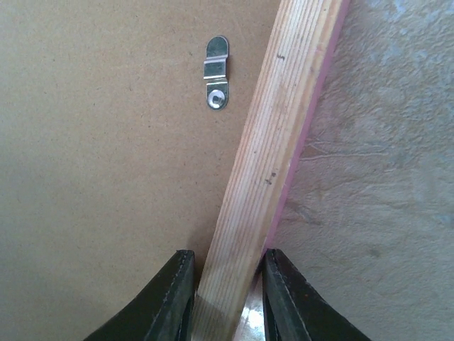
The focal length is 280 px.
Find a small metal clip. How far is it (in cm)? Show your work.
Position in the image: (215, 64)
Opposite edges: (216, 36), (216, 109)
Apparent size = 109 − 36 = 73 px
Physical size ≈ 2.6 cm
Depth = focal length × physical size / apparent size = 280 × 2.6 / 73 = 10.0 cm
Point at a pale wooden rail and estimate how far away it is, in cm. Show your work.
Position in the image: (306, 28)
Opposite edges: (236, 159), (290, 177)
Apparent size = √((290 − 236)² + (177 − 159)²) = 57 px
Physical size ≈ 1.8 cm
Depth = focal length × physical size / apparent size = 280 × 1.8 / 57 = 8.8 cm
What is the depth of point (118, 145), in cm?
11.8
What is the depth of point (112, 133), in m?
0.119
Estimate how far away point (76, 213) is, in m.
0.129
